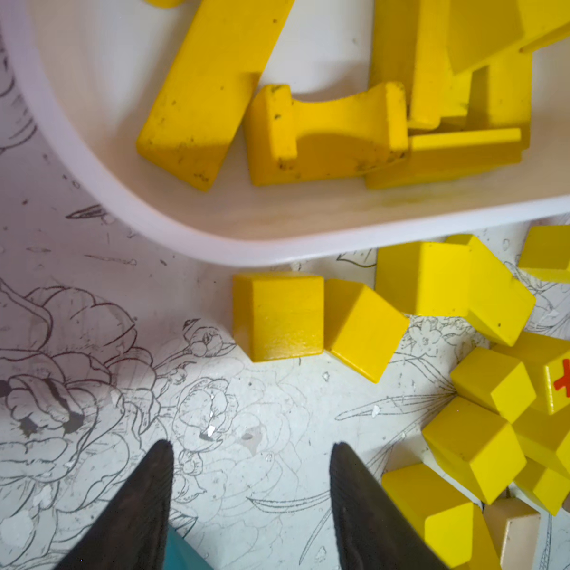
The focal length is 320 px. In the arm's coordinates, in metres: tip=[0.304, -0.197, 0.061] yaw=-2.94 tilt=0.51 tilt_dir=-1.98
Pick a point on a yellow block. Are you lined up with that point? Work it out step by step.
Yellow block: at (207, 91)
Going straight down, the gripper lands at: (218, 392)
Gap right in the picture: about -0.009 m
Gap up in the picture: about 0.113 m
Picture right, in the arm's axes = (cos(yaw), sin(yaw)) = (cos(-2.94), sin(-2.94)) = (-0.980, -0.200)
Picture up, in the arm's axes = (-sin(yaw), cos(yaw)) = (0.200, -0.980)
Move = gap right * picture right + gap up * picture up = -0.009 * (-0.980, -0.200) + 0.113 * (0.200, -0.980) = (0.031, -0.109) m
Goal = tip + move = (0.304, -0.197) + (0.031, -0.109) = (0.335, -0.306) m
Length of the move = sqrt(0.031^2 + (-0.109)^2) = 0.113 m
Lined up (within 0.02 m)? 0.113 >= 0.02, so no
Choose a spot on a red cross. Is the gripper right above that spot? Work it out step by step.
Red cross: at (565, 383)
Going straight down, the gripper lands at: (218, 392)
Gap right in the picture: about 0.177 m
Gap up in the picture: about -0.003 m
Picture right, in the arm's axes = (cos(yaw), sin(yaw)) = (cos(-2.94), sin(-2.94)) = (-0.980, -0.200)
Picture up, in the arm's axes = (-sin(yaw), cos(yaw)) = (0.200, -0.980)
Move = gap right * picture right + gap up * picture up = 0.177 * (-0.980, -0.200) + (-0.003) * (0.200, -0.980) = (-0.174, -0.032) m
Goal = tip + move = (0.304, -0.197) + (-0.174, -0.032) = (0.130, -0.229) m
Length of the move = sqrt((-0.174)^2 + (-0.032)^2) = 0.177 m
Lined up (within 0.02 m)? 0.177 >= 0.02, so no
